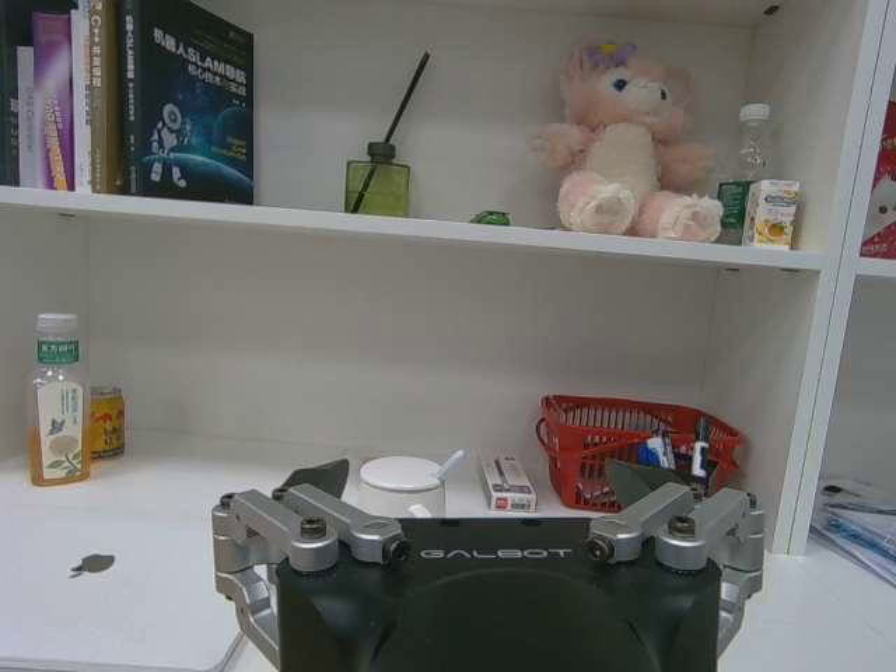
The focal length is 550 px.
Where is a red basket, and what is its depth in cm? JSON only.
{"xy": [583, 433], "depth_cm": 68.1}
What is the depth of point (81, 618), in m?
0.416
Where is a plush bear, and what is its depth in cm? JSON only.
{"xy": [623, 157], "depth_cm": 68.5}
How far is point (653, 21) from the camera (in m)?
0.768
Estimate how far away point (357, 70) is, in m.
0.787
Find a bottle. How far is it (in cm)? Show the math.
Pixel: (58, 384)
Endpoints: (58, 314), (58, 483)
Span in pixels = 483 - 314 = 169 px
Physical span: about 20.2 cm
Depth = focal length * physical span / span in pixels = 550 * 20.2 / 169 = 65.7 cm
